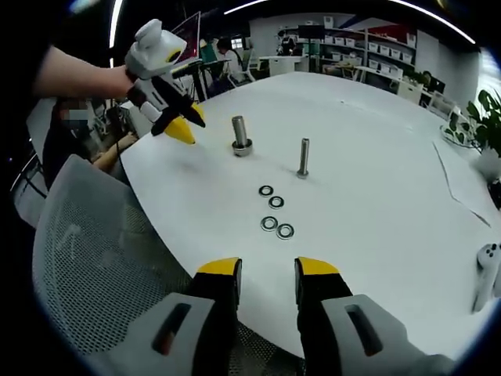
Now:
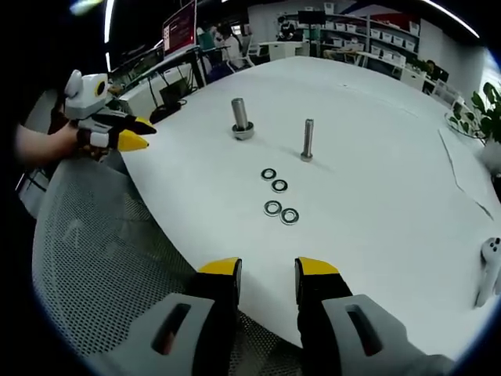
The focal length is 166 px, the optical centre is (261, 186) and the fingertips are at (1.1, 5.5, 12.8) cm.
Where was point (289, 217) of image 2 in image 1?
[285, 232]
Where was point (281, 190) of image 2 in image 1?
[278, 207]
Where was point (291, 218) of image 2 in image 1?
[287, 233]
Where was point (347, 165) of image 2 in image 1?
[342, 181]
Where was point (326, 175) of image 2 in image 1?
[321, 191]
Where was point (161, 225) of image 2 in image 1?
[160, 237]
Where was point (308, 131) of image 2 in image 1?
[304, 150]
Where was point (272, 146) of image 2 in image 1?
[270, 163]
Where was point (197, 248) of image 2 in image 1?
[195, 259]
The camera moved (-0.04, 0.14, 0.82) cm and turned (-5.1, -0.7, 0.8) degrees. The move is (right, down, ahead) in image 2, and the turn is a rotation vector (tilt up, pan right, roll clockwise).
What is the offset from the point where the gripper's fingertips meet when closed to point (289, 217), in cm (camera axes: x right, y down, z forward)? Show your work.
Same point in image 1: (285, 232)
Lens distortion: small
With the camera's turn undone = (285, 232) rotated by (5.1, 0.7, -0.8) degrees = (287, 216)
Disparity in x = 287 - 289 = -2 px, too small to triangulate
Depth by eye ≈ 17.4 cm
Right of the camera = (x - centre x) × depth / focal length = (289 - 261) × 17.4 / 166 = 2.9 cm
Down from the camera = (y - centre y) × depth / focal length = (217 - 186) × 17.4 / 166 = 3.2 cm
Offset = (right, down, depth) - fingertips = (2.9, 3.2, 17.4) - (1.1, 5.5, 12.8) = (1.8, -2.3, 4.6) cm
Between the fingers? no
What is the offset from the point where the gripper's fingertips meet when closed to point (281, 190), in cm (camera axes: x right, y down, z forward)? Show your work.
Same point in image 1: (278, 207)
Lens distortion: small
With the camera's turn undone = (278, 207) rotated by (5.1, 0.7, -0.8) degrees = (280, 192)
Disparity in y = 192 - 190 = 2 px, too small to triangulate
Depth by eye ≈ 19.6 cm
Right of the camera = (x - centre x) × depth / focal length = (281 - 261) × 19.6 / 166 = 2.4 cm
Down from the camera = (y - centre y) × depth / focal length = (190 - 186) × 19.6 / 166 = 0.5 cm
Offset = (right, down, depth) - fingertips = (2.4, 0.5, 19.6) - (1.1, 5.5, 12.8) = (1.3, -5.0, 6.8) cm
Between the fingers? no
